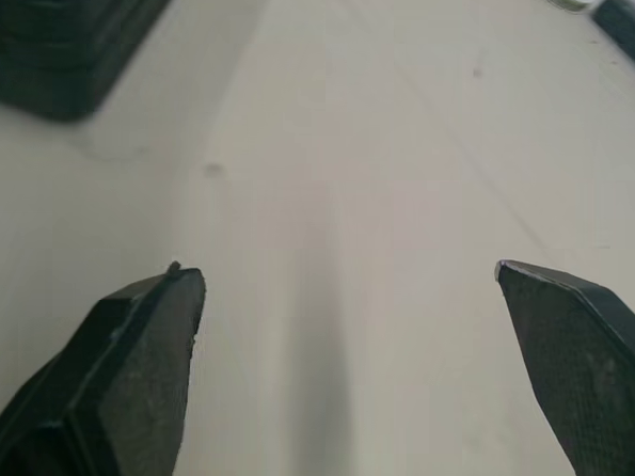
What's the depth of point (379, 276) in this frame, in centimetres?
Approximately 16.3 centimetres.
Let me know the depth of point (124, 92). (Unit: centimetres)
That's 16.2 centimetres.
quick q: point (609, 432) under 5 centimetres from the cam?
Nope
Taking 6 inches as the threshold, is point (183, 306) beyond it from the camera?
Nope
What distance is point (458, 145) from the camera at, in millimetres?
Depth: 220 millimetres.
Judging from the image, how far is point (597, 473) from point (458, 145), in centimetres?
Looks like 17.9 centimetres.
